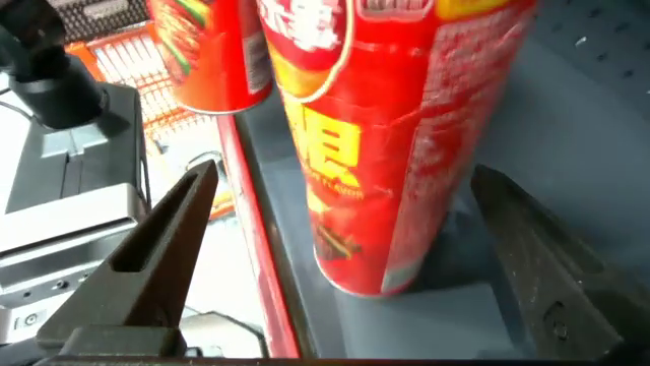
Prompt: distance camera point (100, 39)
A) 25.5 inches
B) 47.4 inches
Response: A

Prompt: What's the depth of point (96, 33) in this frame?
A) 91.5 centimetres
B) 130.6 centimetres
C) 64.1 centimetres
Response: C

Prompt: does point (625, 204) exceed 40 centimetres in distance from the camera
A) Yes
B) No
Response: B

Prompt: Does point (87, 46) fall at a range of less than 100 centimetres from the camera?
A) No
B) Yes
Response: B

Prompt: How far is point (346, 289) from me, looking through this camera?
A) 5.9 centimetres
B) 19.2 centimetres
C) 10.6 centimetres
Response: B

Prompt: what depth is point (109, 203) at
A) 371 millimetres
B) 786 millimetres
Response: A

